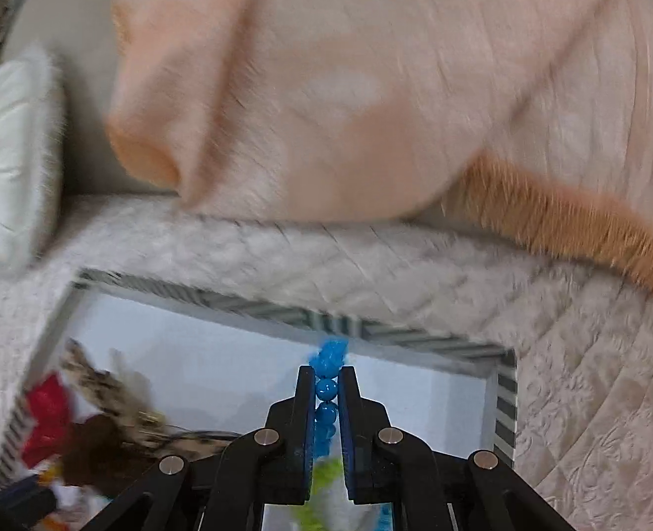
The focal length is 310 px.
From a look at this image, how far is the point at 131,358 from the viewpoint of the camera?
0.185m

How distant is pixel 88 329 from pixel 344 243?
0.780ft

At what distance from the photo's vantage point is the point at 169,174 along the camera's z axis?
0.926 ft

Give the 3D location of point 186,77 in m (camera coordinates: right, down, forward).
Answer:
(-0.102, -0.144, 0.181)

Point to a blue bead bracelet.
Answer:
(327, 394)

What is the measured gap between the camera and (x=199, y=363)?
17.8 centimetres

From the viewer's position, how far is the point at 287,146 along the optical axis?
0.214m

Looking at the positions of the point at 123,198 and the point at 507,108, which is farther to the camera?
the point at 123,198

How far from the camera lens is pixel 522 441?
0.125 m

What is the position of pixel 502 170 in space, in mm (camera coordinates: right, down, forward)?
(106, -60, 158)

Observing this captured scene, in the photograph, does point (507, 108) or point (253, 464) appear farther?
point (507, 108)

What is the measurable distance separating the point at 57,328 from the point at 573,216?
0.404 meters

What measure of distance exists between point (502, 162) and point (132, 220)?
0.383 meters

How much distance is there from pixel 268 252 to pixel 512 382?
0.636 feet

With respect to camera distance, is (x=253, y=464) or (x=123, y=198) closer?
(x=253, y=464)

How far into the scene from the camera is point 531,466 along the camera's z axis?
0.375 feet

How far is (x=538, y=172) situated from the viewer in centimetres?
14.8

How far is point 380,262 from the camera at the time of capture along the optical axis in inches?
8.68
